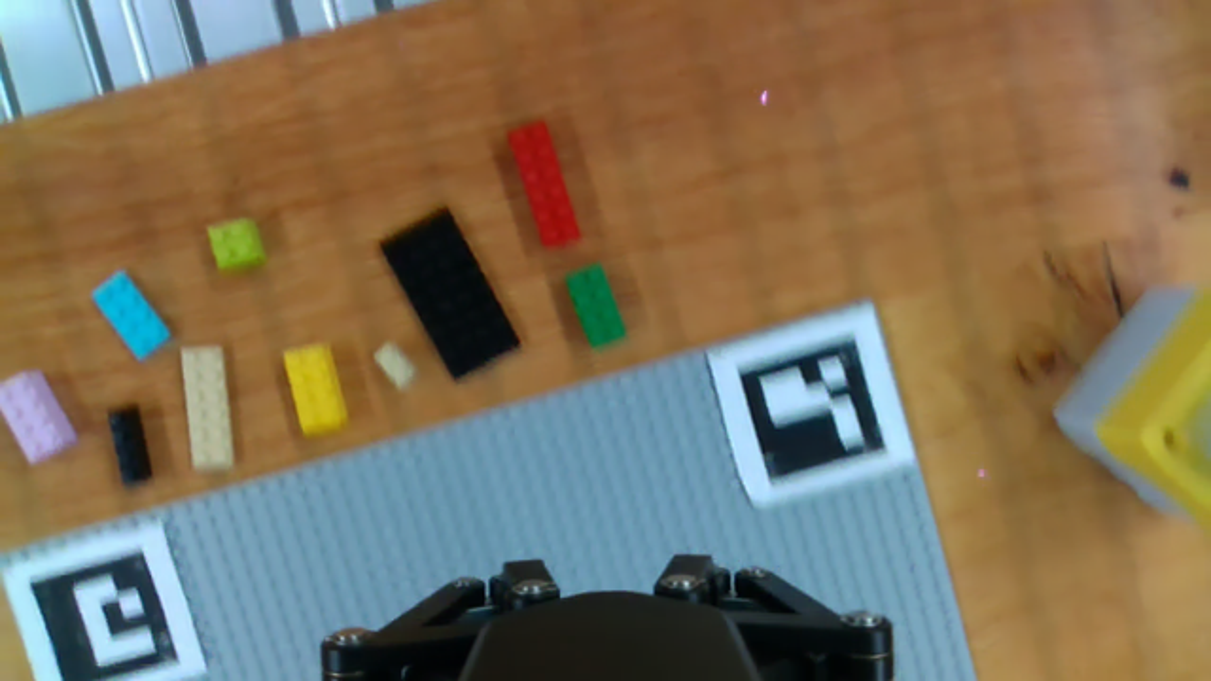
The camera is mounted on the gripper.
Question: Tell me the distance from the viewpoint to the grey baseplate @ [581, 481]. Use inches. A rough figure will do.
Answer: The camera is separated from the grey baseplate @ [581, 481] by 14 in.

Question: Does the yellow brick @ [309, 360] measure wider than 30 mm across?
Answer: no

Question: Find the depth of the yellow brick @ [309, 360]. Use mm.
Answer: The camera sees the yellow brick @ [309, 360] at a depth of 346 mm.

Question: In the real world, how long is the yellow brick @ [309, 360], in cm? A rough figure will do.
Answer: Lengthwise, the yellow brick @ [309, 360] comes in at around 4 cm.

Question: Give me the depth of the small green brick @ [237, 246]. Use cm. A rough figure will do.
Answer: Along the camera's viewing axis, the small green brick @ [237, 246] is 34 cm out.

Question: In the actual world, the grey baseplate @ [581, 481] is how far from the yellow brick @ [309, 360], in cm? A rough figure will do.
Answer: The grey baseplate @ [581, 481] and the yellow brick @ [309, 360] sit about 12 cm from each other.

